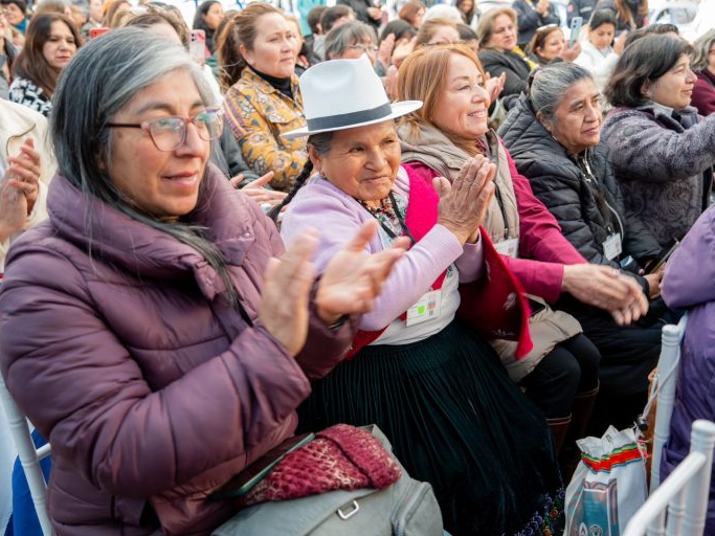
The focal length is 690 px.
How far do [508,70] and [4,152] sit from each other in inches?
159

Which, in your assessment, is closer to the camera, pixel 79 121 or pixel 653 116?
pixel 79 121

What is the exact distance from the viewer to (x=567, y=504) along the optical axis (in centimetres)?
214

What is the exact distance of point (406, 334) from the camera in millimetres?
2174

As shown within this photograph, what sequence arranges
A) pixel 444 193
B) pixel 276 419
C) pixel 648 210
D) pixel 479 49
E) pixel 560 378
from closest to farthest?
pixel 276 419, pixel 444 193, pixel 560 378, pixel 648 210, pixel 479 49

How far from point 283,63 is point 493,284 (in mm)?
2023

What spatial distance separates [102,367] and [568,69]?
265 cm

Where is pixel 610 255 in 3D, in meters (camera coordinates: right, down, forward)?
(1.16, -0.06, 3.18)

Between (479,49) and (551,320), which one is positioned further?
(479,49)

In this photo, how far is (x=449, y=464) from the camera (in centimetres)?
208

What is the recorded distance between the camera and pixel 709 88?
4904mm

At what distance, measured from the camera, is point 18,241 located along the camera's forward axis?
4.56 feet

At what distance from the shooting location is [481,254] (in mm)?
2264

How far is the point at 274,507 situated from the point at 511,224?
5.35 ft

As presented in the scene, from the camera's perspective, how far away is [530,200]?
289 centimetres

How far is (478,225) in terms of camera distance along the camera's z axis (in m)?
2.05

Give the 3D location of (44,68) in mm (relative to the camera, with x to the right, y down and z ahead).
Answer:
(-1685, -1073, 3733)

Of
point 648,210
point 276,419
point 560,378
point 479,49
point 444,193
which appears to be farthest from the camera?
point 479,49

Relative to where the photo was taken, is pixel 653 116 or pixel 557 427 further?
pixel 653 116

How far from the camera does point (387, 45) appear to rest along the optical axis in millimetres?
6512

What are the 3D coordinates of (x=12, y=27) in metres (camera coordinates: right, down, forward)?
(-3.39, -2.36, 6.81)

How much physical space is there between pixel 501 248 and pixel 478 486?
96 centimetres

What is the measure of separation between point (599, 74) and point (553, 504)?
12.6 ft
